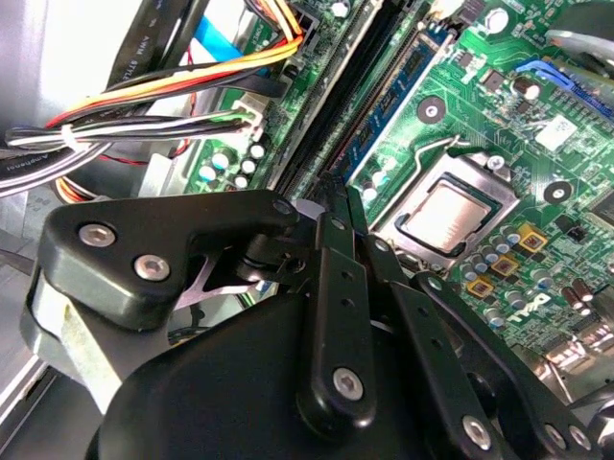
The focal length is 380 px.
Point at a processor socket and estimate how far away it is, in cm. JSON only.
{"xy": [439, 216], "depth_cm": 18.4}
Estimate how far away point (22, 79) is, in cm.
18.7
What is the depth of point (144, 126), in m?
0.124
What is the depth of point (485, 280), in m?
0.204
